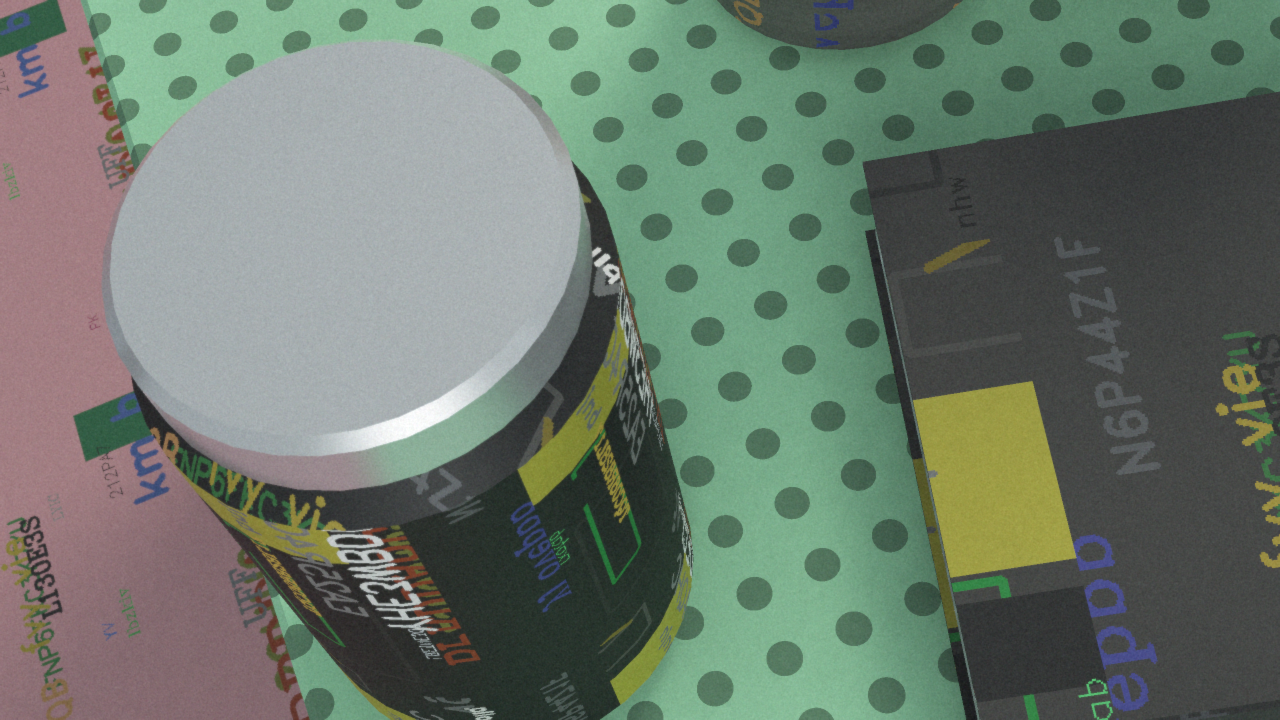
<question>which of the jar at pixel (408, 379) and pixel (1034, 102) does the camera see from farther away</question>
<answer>pixel (1034, 102)</answer>
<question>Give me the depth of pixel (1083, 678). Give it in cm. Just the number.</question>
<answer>32.0</answer>
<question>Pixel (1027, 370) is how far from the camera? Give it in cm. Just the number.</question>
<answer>35.0</answer>
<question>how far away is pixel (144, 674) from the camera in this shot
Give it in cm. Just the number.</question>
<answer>118.0</answer>
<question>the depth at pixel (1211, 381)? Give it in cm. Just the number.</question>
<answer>34.4</answer>
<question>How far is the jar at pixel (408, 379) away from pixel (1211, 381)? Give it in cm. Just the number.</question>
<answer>16.9</answer>
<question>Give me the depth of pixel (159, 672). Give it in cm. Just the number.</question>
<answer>117.9</answer>
